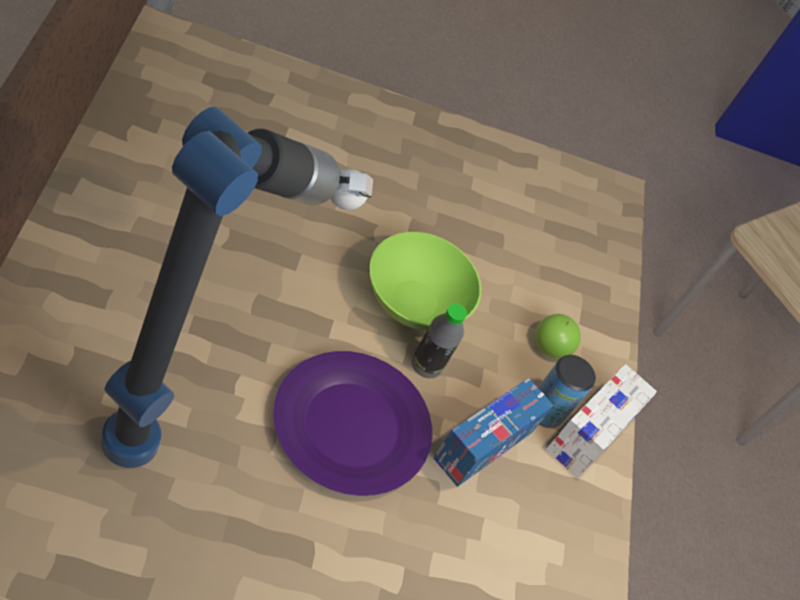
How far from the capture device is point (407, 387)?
165.4cm

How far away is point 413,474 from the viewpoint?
1566 millimetres

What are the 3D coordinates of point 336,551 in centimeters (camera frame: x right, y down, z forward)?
(-8.8, 35.0, 147.9)

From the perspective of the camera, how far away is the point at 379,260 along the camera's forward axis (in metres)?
1.753

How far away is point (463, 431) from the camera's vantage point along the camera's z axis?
154.3 centimetres

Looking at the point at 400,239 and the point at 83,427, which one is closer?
the point at 83,427

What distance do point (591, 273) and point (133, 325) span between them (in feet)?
2.702

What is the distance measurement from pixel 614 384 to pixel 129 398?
75.0 cm

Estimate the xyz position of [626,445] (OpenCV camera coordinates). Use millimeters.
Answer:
(368, 236, 1729)

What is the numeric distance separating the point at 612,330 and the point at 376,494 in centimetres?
57.3

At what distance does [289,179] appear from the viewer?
1.270m

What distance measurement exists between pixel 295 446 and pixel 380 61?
211.0cm

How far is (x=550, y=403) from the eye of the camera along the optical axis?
1.618m

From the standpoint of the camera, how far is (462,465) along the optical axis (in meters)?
1.558

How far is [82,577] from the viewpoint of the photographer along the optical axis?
1.360 metres

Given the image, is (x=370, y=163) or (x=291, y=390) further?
(x=370, y=163)

